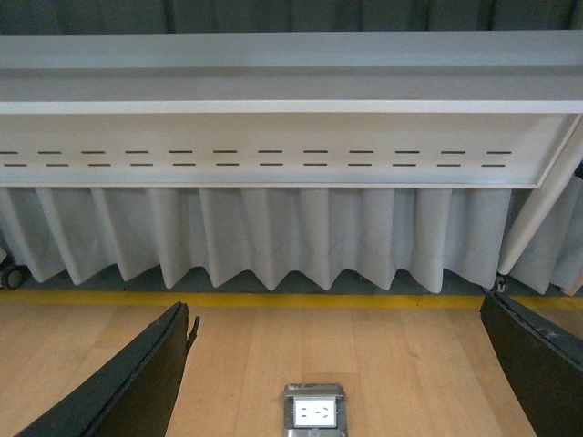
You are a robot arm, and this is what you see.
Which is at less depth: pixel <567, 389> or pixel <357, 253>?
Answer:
pixel <567, 389>
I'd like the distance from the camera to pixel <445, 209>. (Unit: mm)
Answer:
816 mm
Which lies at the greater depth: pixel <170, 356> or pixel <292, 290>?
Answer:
pixel <292, 290>
